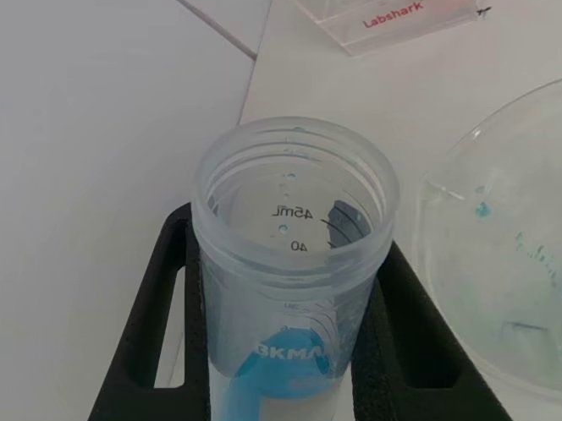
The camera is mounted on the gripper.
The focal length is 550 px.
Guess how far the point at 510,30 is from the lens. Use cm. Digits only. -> 30.3
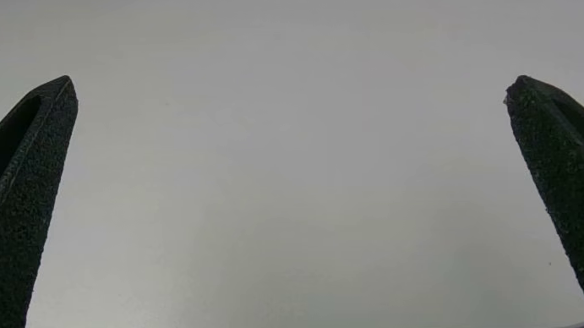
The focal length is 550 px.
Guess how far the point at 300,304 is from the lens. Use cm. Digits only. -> 23.3
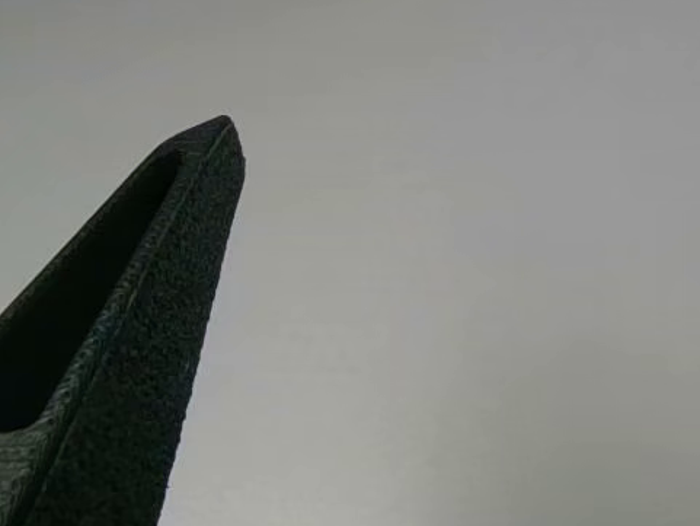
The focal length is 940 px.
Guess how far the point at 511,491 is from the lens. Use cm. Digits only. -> 23.3
